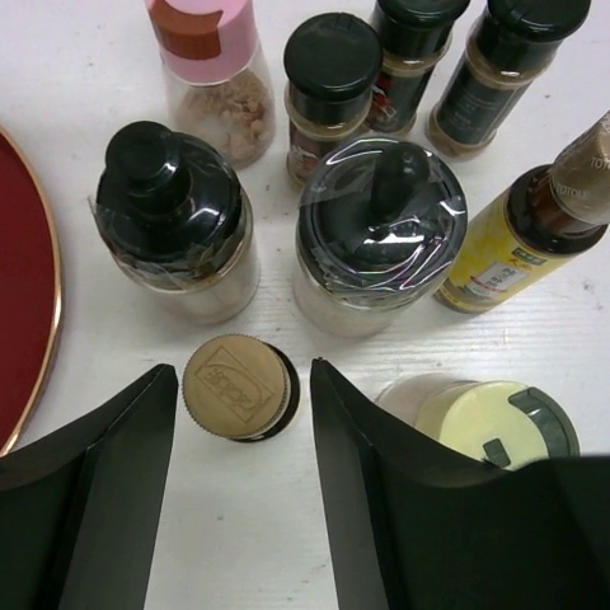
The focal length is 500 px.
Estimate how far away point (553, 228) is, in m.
0.174
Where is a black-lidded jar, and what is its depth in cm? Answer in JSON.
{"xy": [334, 54], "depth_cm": 20.2}
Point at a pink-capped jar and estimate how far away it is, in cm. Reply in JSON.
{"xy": [215, 69], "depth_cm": 22.6}
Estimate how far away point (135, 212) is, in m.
0.176
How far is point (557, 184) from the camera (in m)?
0.159
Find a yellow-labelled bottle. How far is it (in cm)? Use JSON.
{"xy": [554, 212], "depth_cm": 16.8}
